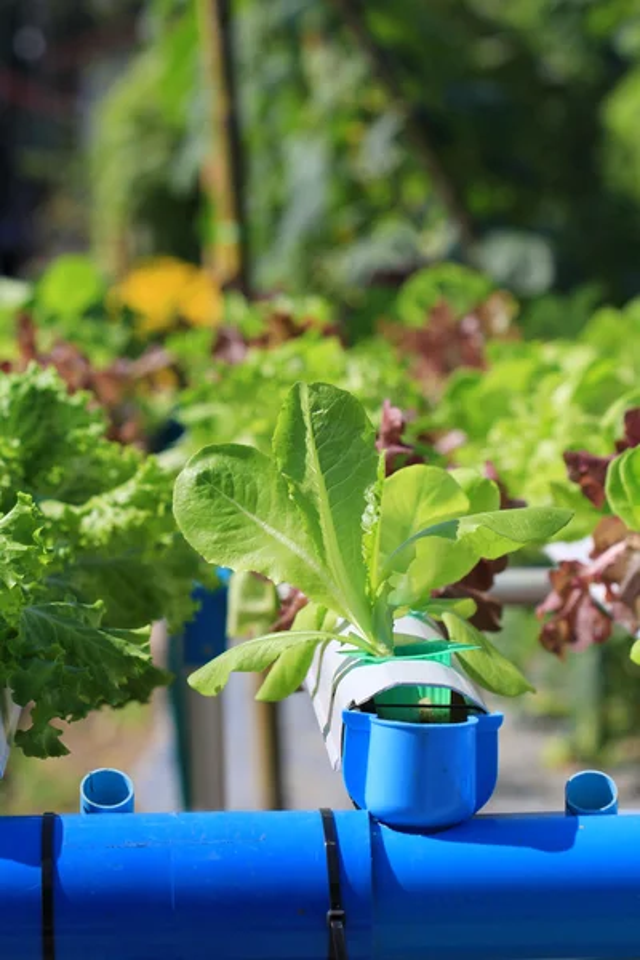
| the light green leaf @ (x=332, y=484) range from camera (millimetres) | 903 |
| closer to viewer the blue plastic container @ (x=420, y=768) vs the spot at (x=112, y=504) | blue plastic container @ (x=420, y=768) |
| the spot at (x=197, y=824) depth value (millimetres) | 832 |
